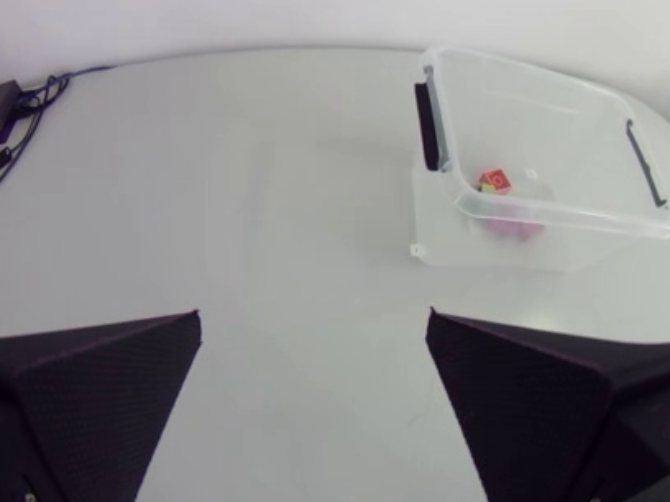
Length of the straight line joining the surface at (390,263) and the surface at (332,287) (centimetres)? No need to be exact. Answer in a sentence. The surface at (390,263) and the surface at (332,287) sit about 7 centimetres from each other.
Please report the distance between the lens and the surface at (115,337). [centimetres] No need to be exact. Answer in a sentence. The range from the camera to the surface at (115,337) is 6 centimetres.
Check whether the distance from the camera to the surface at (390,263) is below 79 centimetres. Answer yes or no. yes
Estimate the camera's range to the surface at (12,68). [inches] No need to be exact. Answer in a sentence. From the lens, the surface at (12,68) is about 18 inches away.
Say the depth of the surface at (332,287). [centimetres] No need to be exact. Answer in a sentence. The surface at (332,287) is at a depth of 40 centimetres.
